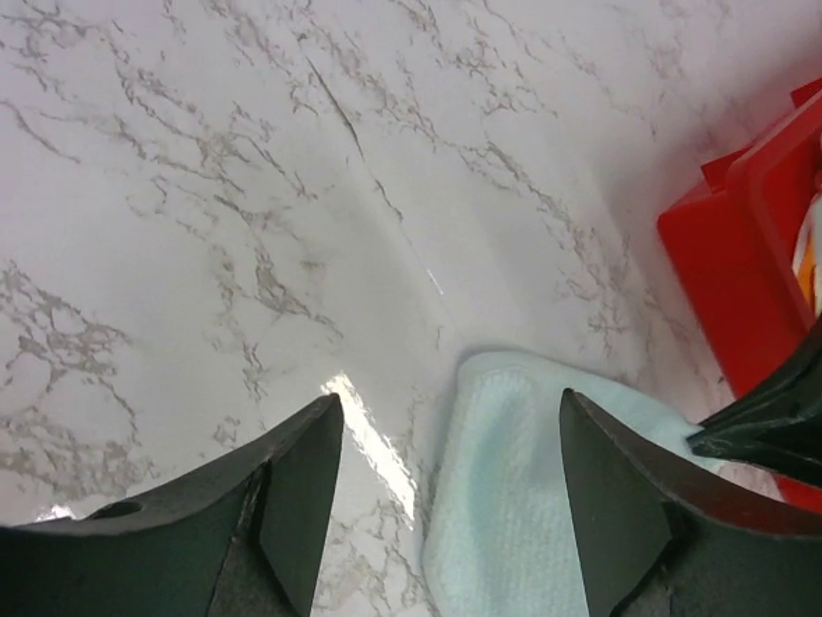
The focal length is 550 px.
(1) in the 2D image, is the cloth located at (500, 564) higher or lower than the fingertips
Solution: Lower.
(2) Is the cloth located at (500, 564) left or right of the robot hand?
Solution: Right.
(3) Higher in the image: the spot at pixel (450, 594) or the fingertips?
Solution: The fingertips.
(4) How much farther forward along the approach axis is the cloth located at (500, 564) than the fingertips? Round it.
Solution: 0.01 m.
